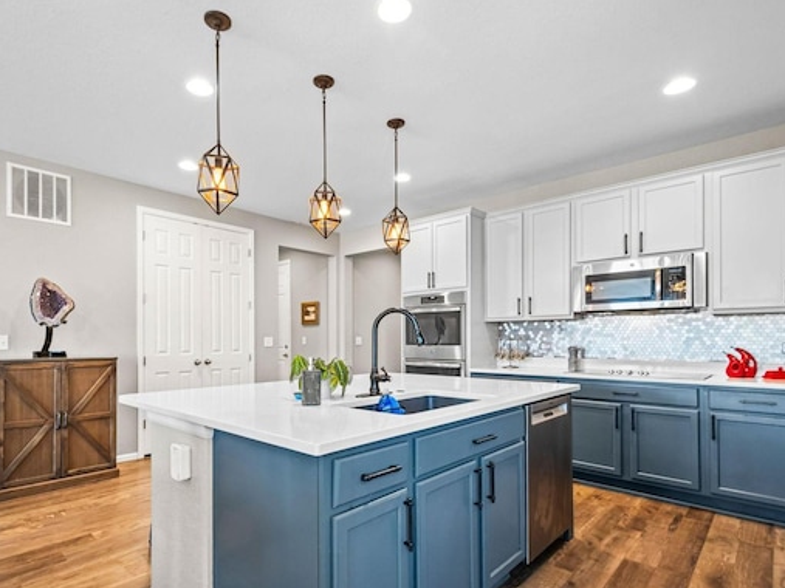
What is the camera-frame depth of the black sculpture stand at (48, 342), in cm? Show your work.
Edge pixels: (33, 353), (66, 353)
True size parallel to the image plane ≈ 25.9 cm
Size in the image = 66 - 33 = 33 px
Focal length ≈ 490 px
Distance from the camera = focal length · true size / size in the image = 490 · 25.9 / 33 = 384.6 cm
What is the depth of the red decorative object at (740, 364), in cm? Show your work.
Edge pixels: (726, 365), (758, 365)
True size parallel to the image plane ≈ 22.6 cm
Size in the image = 758 - 726 = 32 px
Distance from the camera = focal length · true size / size in the image = 490 · 22.6 / 32 = 346.1 cm
